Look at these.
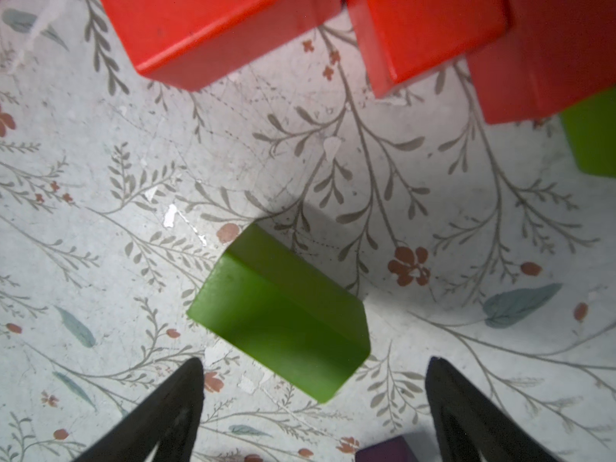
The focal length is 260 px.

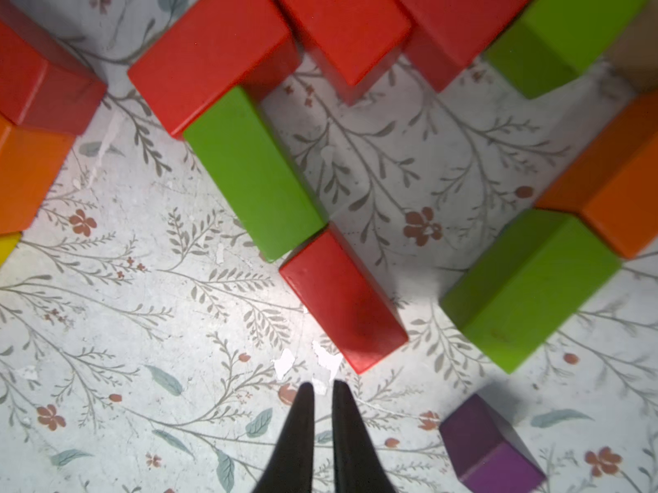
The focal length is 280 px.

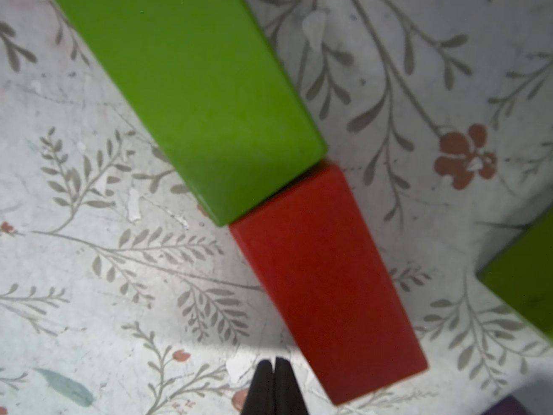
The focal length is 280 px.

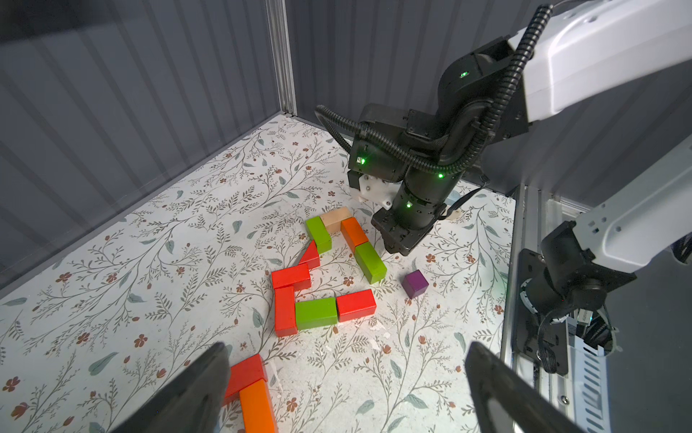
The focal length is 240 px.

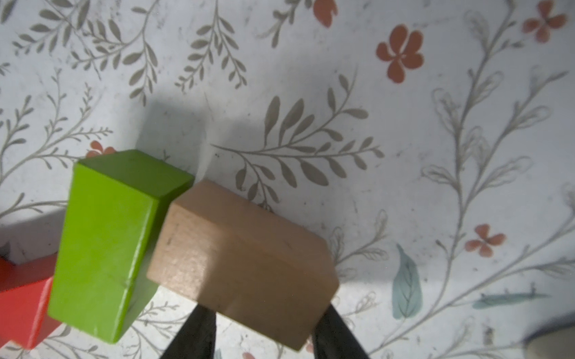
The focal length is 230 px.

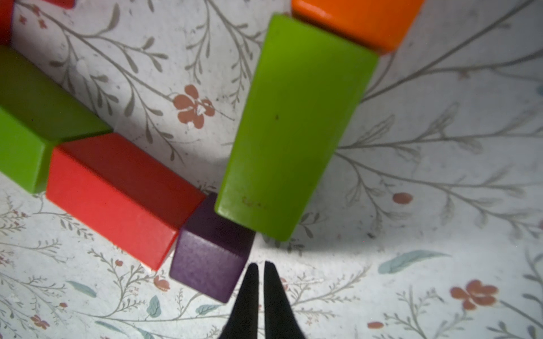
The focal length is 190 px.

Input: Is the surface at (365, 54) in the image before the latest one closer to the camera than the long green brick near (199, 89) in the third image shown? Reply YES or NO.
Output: NO.
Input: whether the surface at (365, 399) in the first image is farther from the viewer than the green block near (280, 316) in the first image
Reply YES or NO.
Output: YES.
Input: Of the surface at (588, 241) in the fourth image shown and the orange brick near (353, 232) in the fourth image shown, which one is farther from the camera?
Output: The orange brick near (353, 232) in the fourth image shown.
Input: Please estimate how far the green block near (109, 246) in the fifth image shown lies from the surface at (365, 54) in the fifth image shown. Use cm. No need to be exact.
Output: 11 cm.
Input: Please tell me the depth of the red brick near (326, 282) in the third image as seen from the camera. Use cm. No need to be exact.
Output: 7 cm.
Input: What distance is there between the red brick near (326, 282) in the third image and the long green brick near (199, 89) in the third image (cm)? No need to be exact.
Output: 5 cm.
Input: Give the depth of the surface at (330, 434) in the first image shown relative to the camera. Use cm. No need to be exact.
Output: 14 cm.
